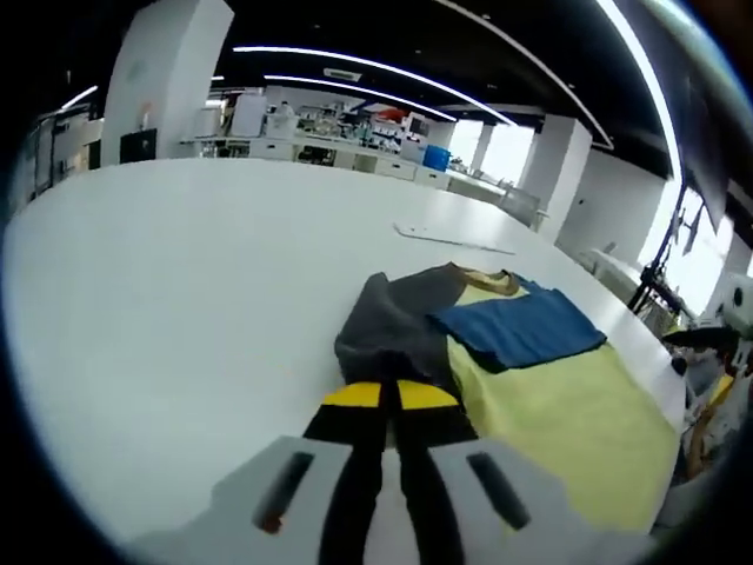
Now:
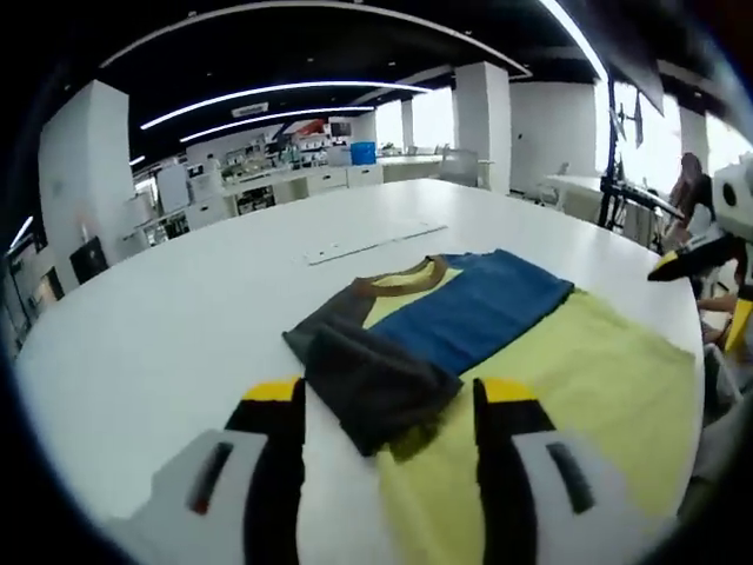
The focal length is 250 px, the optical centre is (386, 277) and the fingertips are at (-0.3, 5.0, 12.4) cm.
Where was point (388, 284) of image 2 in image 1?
[477, 278]
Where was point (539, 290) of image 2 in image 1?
[582, 331]
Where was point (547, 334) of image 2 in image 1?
[576, 366]
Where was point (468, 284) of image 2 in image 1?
[533, 305]
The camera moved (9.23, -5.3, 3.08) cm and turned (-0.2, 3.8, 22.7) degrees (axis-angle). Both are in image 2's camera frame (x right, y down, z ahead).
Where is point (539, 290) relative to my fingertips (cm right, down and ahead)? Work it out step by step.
Match in image 1: (582, 331)
Lens distortion: too large to triangulate
Depth ~ 27.8 cm
Right of the camera ~ 19.7 cm
Down from the camera ~ 1.7 cm
Offset = (right, down, depth) - fingertips = (19.7, 1.7, 27.8) - (-0.3, 5.0, 12.4) = (20.0, -3.3, 15.4) cm
Would the fingertips close on that exact spot? no
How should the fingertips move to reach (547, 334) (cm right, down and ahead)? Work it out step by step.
Match in image 1: (576, 366)
Lens distortion: too large to triangulate
Depth ~ 21.7 cm
Right of the camera ~ 16.9 cm
Down from the camera ~ 6.0 cm
Offset = (right, down, depth) - fingertips = (16.9, 6.0, 21.7) - (-0.3, 5.0, 12.4) = (17.2, 1.0, 9.3) cm
Would the fingertips close on that exact spot? no
